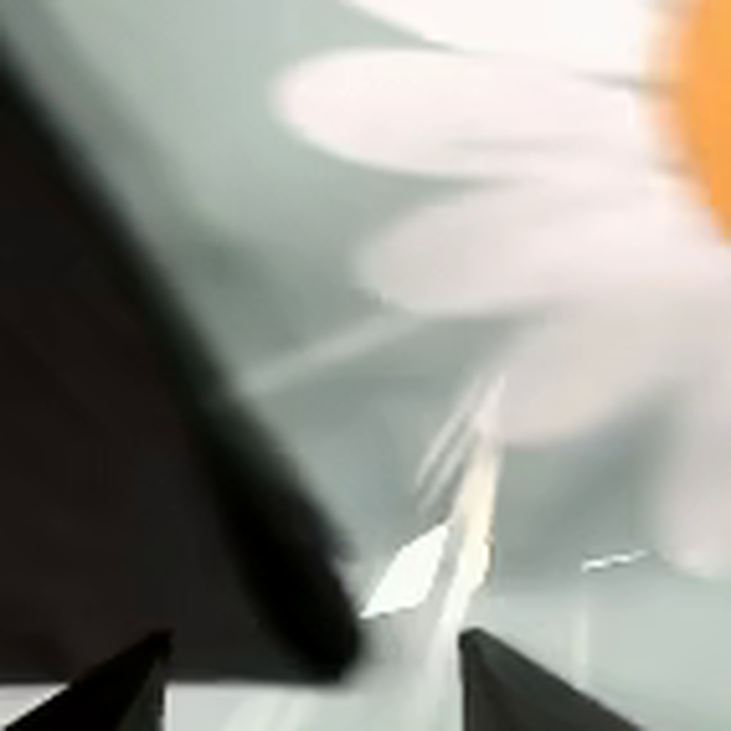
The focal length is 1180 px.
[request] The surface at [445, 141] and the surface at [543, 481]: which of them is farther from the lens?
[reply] The farther one is the surface at [543, 481].
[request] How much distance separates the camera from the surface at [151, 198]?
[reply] The depth is 16.3 cm.
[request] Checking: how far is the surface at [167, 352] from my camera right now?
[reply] 18.0 cm, roughly.
